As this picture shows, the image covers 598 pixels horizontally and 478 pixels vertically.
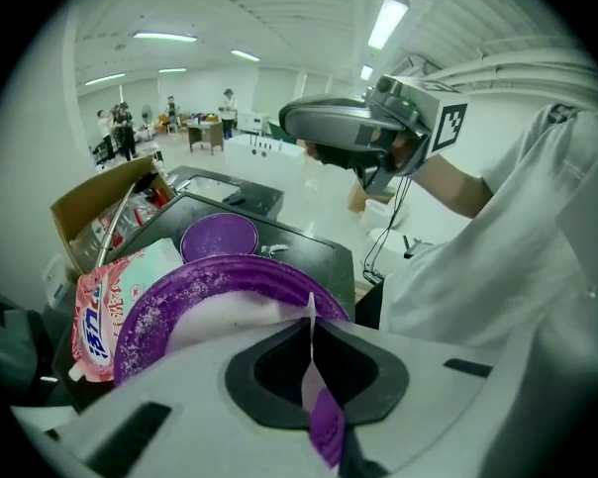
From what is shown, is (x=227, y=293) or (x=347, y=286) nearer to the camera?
(x=227, y=293)

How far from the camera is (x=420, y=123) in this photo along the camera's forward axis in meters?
0.099

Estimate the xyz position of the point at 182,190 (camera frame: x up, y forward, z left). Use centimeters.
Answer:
(26.2, 67.5, 62.2)

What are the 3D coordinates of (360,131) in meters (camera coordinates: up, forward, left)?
(0.093, 0.106, -0.052)

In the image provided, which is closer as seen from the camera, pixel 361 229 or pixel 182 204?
pixel 182 204

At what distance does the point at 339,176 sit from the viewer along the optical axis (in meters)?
3.643

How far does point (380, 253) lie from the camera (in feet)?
5.167

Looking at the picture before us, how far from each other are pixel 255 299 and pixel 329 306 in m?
0.072

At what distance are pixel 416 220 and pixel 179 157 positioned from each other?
4.963m

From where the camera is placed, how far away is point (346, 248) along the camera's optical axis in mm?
378

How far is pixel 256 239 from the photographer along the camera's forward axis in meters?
0.326

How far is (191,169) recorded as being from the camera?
106.0 cm

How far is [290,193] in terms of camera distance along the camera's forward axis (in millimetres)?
2619

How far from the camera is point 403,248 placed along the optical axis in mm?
1539

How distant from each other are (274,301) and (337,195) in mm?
3075

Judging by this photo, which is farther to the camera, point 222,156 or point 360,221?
point 222,156

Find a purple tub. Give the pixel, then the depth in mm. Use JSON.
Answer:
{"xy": [172, 301], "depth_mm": 99}

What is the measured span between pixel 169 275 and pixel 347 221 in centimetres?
252.4
